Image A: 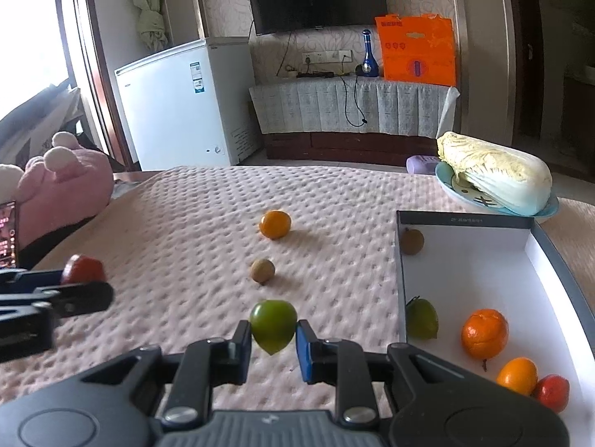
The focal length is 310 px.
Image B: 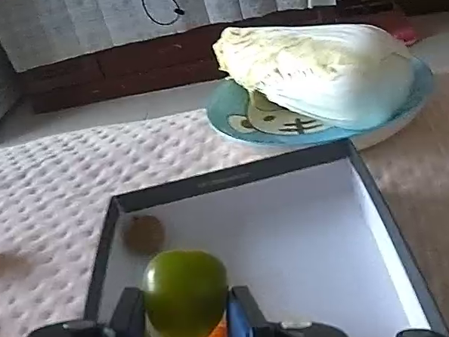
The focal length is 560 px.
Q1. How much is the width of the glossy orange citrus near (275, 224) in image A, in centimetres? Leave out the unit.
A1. 3.7

